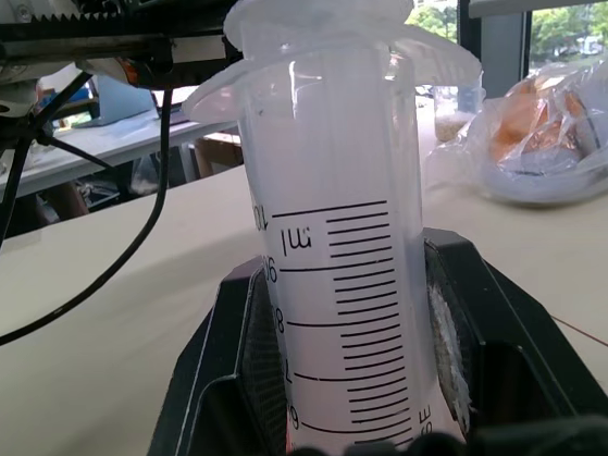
The straight-line distance between the spot at (583, 162) and the syringe @ (333, 296) is 14 inches.
As for the spot at (583, 162) and the spot at (213, 352), the farther away is the spot at (583, 162).
The distance of the spot at (244, 17) from the spot at (213, 352) is about 2 inches.
The distance between the lens and the syringe @ (333, 296) is 3 inches.
The z-distance from the camera to the spot at (272, 350) is 3 inches.
The distance from the camera to the spot at (244, 17) is 3 inches.
The camera's distance to the spot at (349, 409) comes out to 3 inches.
The camera is separated from the spot at (420, 420) by 3 inches.
